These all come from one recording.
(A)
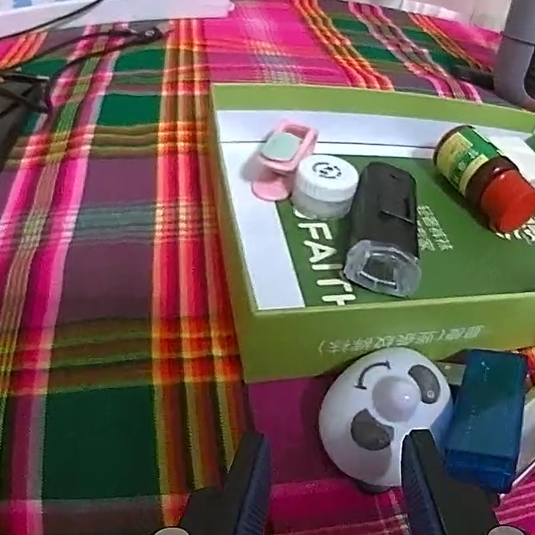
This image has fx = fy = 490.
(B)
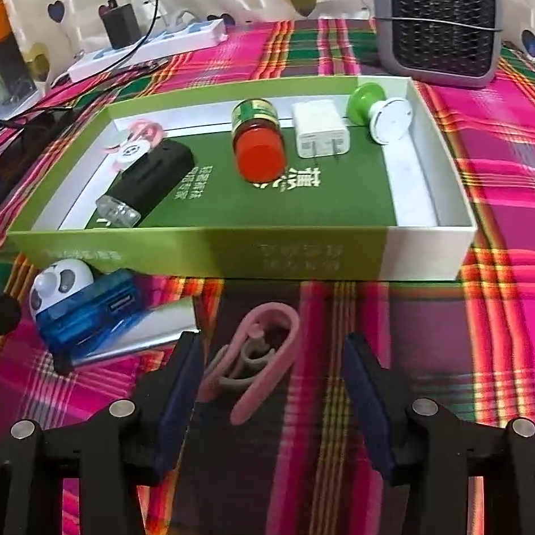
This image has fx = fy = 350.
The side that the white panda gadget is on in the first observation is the right.
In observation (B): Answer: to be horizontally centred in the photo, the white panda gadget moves right.
